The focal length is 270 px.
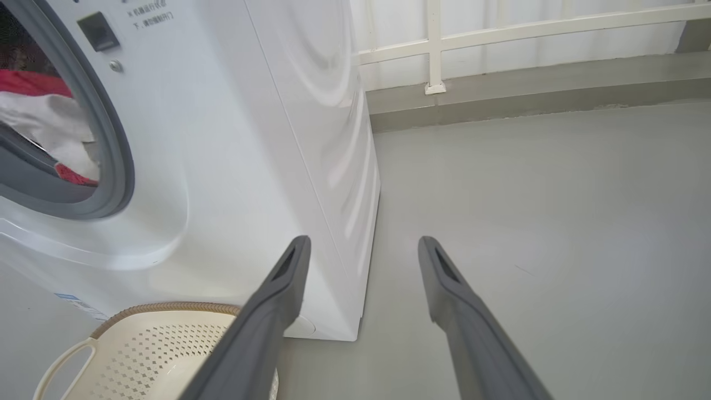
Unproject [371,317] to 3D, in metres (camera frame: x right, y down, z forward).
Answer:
(0.028, 0.200, 0.451)

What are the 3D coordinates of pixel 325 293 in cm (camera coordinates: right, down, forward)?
(-3.5, 11.3, 31.6)

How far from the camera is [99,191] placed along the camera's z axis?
27.8 centimetres

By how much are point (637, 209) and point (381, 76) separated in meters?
0.804

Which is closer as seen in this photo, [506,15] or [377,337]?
[377,337]

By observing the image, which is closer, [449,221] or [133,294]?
[133,294]

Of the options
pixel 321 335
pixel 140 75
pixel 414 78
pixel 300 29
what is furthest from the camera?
pixel 414 78

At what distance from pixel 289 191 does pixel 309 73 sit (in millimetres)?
129

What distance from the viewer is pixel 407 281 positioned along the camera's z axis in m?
0.489

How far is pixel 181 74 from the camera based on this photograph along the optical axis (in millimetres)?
167

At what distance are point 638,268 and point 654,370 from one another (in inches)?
6.47

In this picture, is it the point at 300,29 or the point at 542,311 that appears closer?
the point at 300,29

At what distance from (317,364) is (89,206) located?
1.188 feet

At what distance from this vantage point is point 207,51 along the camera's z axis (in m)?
0.155

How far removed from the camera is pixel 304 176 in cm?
25.5

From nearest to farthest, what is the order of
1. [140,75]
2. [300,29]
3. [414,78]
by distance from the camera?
[140,75] → [300,29] → [414,78]

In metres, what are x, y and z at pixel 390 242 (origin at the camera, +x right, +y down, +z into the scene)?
(0.074, 0.095, 0.568)

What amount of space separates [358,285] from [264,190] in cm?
26.9

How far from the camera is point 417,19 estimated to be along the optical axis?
84.0 centimetres

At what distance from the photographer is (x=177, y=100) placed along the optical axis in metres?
0.180

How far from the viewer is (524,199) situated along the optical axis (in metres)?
0.580

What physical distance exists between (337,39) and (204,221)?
11.47 inches

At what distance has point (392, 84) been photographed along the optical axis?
1.004m
